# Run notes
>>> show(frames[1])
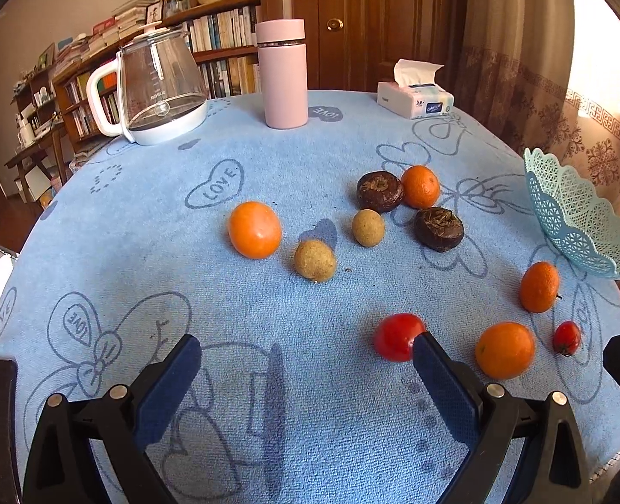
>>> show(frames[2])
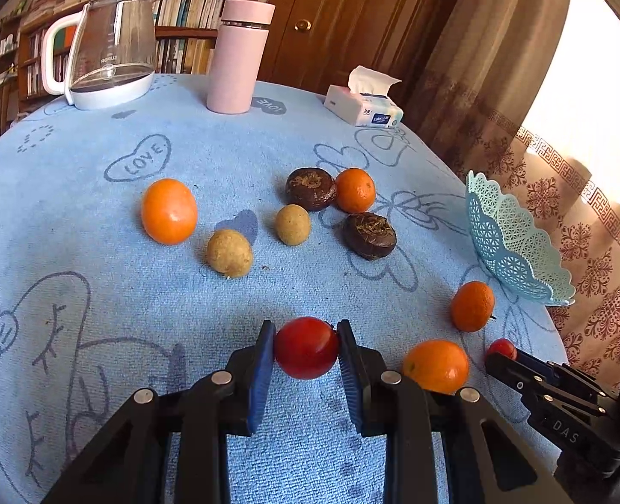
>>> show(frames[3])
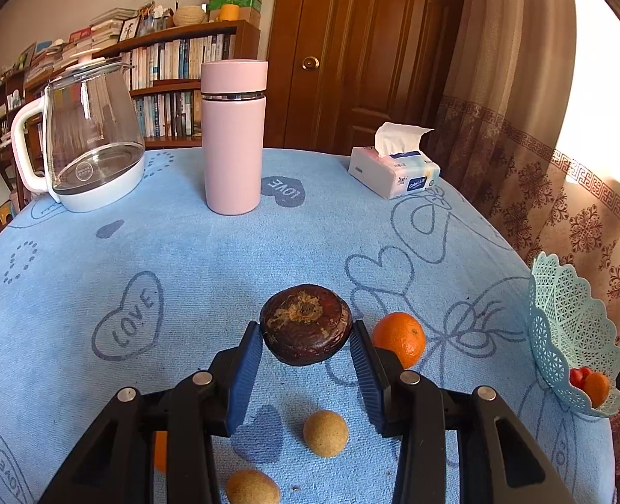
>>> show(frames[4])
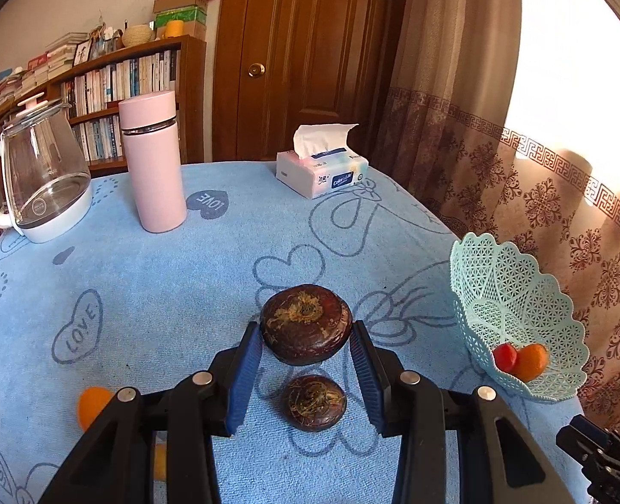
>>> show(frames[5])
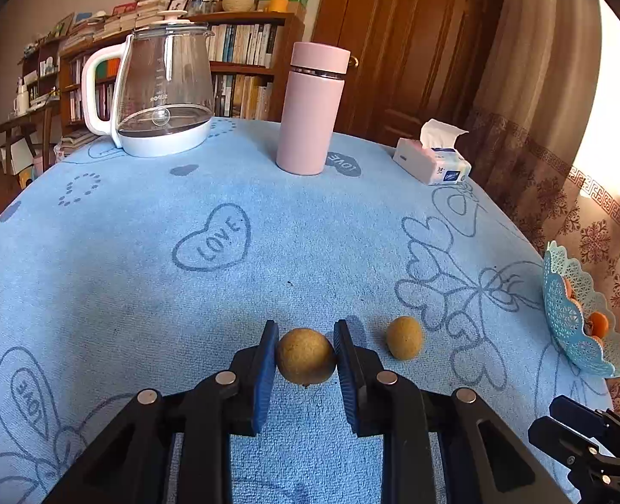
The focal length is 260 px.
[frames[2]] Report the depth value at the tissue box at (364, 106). It's roughly 379 mm from the lens.
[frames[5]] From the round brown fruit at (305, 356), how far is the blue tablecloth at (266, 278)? Straight line: 90 mm.
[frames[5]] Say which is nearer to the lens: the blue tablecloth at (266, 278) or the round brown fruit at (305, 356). The round brown fruit, it seems.
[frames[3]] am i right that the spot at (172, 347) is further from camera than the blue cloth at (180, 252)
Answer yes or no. no
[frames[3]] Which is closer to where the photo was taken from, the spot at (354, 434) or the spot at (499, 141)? The spot at (354, 434), I think.
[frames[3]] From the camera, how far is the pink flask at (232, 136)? 221 mm or so.
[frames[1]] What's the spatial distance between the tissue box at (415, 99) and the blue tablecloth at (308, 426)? That's roughly 453 mm.
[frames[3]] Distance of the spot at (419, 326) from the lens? It's roughly 162 mm from the lens.
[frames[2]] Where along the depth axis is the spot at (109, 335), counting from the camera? Close to 99 mm.
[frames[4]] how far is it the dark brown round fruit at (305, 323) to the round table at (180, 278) Approximately 173 mm.
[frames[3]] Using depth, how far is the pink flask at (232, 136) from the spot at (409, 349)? Around 226 mm.
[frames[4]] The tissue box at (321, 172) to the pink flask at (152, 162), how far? About 223 mm.
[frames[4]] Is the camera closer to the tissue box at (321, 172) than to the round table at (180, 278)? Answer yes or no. no
